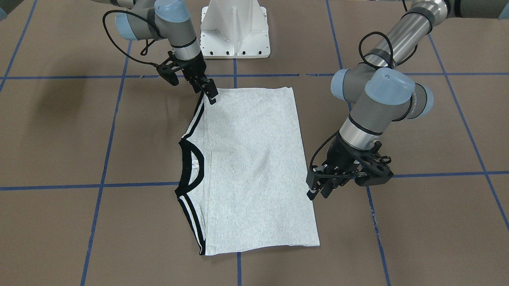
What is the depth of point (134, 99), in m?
0.936
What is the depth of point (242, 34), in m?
1.022
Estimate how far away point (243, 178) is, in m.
0.827
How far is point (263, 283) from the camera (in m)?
0.722
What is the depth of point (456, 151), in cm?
91.2
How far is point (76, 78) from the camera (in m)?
0.964
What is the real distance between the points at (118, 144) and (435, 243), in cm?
98.8
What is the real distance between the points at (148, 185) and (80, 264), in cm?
25.9
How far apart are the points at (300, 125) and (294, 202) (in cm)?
26.6
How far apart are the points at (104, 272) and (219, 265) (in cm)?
30.0
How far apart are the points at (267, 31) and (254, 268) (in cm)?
84.5
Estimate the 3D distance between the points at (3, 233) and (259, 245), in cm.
69.5
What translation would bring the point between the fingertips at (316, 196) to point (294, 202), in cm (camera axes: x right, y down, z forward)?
-3.9, 4.2, 11.8
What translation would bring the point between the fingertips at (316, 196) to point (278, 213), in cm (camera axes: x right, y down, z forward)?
-8.7, 6.8, 9.5
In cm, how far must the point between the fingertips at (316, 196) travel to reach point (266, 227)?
17.5
